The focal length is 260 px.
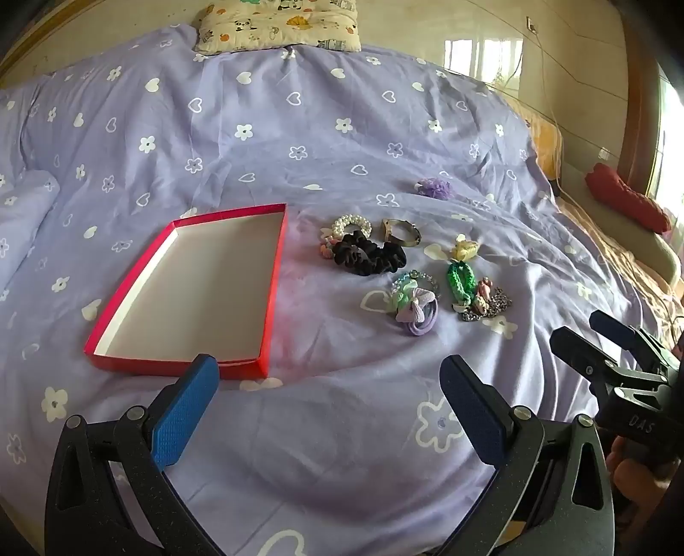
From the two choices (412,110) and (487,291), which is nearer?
(487,291)

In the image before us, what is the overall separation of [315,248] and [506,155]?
71.1 centimetres

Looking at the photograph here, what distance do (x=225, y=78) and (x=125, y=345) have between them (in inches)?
23.73

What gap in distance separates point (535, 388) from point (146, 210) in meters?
0.666

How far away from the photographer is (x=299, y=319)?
251 mm

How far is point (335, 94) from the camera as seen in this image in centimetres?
53.5

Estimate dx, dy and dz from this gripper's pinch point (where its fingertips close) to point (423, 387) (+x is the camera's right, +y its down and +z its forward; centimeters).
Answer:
(6.7, 4.0, 3.8)

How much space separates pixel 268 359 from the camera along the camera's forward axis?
0.676ft

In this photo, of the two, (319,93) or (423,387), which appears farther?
(319,93)

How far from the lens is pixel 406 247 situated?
1.170 feet

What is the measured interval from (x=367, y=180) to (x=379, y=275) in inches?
11.76

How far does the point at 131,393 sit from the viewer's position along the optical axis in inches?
6.18

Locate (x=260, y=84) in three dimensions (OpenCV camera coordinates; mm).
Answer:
(-167, -476, 490)

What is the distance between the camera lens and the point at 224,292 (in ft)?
0.927

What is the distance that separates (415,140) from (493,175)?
256mm

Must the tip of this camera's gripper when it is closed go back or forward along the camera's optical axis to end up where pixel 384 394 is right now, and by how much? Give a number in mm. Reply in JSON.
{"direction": "forward", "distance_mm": 33}

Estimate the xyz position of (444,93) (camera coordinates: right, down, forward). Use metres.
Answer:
(0.337, -0.552, 0.577)

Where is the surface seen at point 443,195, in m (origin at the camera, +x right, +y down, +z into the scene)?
(0.228, -0.174, 0.478)

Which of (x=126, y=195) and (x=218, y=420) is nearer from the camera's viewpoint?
(x=218, y=420)

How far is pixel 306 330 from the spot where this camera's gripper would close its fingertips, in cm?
11.0

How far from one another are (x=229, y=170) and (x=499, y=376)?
1.944 ft

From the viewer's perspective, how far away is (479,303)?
0.252 m

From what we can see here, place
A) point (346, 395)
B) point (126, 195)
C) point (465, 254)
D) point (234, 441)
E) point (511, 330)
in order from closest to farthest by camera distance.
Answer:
point (234, 441) < point (346, 395) < point (511, 330) < point (465, 254) < point (126, 195)

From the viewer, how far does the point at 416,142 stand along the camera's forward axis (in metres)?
0.581

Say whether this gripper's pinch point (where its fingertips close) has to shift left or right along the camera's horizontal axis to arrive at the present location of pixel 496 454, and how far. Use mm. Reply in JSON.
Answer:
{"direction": "right", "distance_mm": 51}

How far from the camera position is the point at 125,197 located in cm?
44.0

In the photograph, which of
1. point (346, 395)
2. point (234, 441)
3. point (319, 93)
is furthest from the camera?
point (319, 93)
